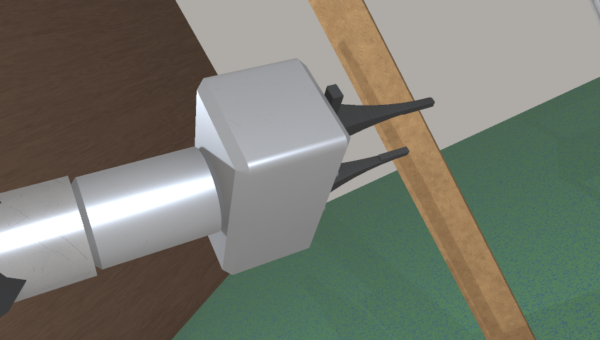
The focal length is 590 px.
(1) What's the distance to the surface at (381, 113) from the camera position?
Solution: 31.9 cm
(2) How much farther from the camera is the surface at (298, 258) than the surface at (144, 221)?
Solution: 352.1 cm
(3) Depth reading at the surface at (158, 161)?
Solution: 28.8 cm
